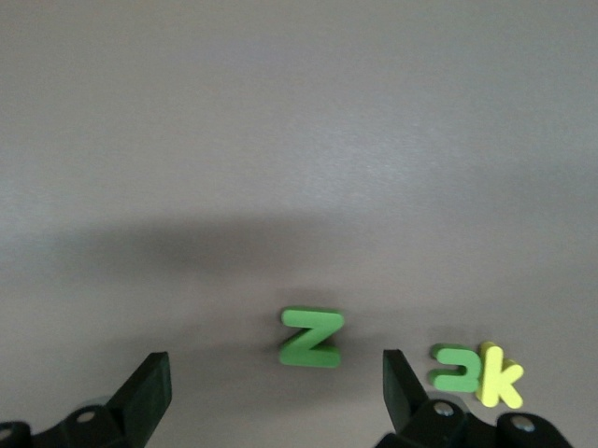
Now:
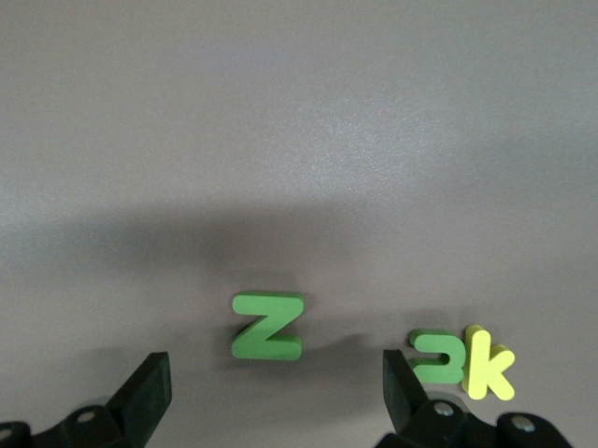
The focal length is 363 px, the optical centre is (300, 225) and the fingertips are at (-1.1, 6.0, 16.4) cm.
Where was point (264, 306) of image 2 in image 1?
[309, 320]
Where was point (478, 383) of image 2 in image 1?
[491, 392]
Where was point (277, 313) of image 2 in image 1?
[320, 326]
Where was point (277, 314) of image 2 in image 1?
[320, 327]
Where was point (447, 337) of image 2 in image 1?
[464, 351]
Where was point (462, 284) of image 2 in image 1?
[476, 304]
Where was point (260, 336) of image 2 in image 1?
[304, 346]
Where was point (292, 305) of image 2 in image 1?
[334, 320]
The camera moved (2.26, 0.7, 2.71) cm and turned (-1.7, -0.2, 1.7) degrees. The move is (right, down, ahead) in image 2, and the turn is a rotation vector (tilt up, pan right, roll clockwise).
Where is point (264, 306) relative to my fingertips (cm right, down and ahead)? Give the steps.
Match in image 1: (309, 320)
Lens distortion: small
Corrected for the turn = (309, 320) rotated by (1.7, 0.2, -1.7) degrees = (313, 308)
Disparity in x = 313 − 264 = 49 px
Pixels from centre = 313 − 300 = 13 px
Depth = (focal length × move right − pixels from centre × move ahead) / disparity = (363 × 2.26 − 13 × 2.71) / 49 = (820.38 − 35.23) / 49 = 785.15 / 49 = 16.0 cm
Right of the camera = (x − centre x) × depth / focal length = (264 − 300) × 16.0 / 363 = -1.6 cm
Down from the camera = (y − centre y) × depth / focal length = (306 − 225) × 16.0 / 363 = 3.6 cm
Offset = (right, down, depth) − fingertips = (-1.6, 3.6, 16.0) − (-1.1, 6.0, 16.4) = (-0.5, -2.4, -0.4) cm
Between the fingers? no
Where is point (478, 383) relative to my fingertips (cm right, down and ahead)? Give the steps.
Match in image 1: (491, 392)
Lens distortion: small
Corrected for the turn = (491, 392) rotated by (1.7, 0.2, -1.7) degrees = (495, 374)
Disparity in x = 495 − 478 = 17 px
Pixels from centre = 495 − 300 = 195 px
Depth = (focal length × move right − pixels from centre × move ahead) / disparity = (363 × 2.26 − 195 × 2.71) / 17 = (820.38 − 528.45) / 17 = 291.93 / 17 = 17.2 cm
Right of the camera = (x − centre x) × depth / focal length = (478 − 300) × 17.2 / 363 = 8.4 cm
Down from the camera = (y − centre y) × depth / focal length = (383 − 225) × 17.2 / 363 = 7.5 cm
Offset = (right, down, depth) − fingertips = (8.4, 7.5, 17.2) − (-1.1, 6.0, 16.4) = (9.5, 1.5, 0.8) cm
Between the fingers? no
